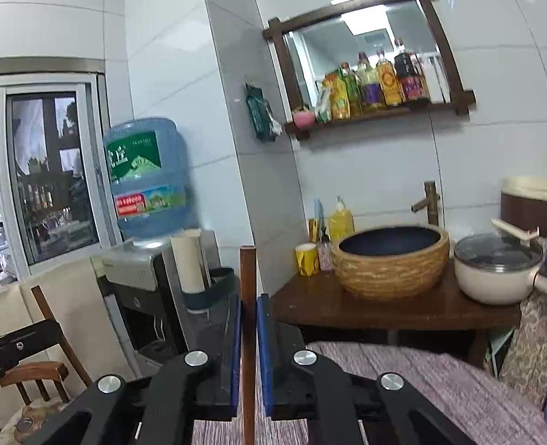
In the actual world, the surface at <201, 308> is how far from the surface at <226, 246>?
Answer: They're about 24 centimetres apart.
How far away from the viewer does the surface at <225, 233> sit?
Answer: I'd estimate 94 centimetres.
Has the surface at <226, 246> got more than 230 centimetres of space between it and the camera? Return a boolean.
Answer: false
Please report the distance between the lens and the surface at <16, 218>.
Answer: I'd say 64 centimetres.
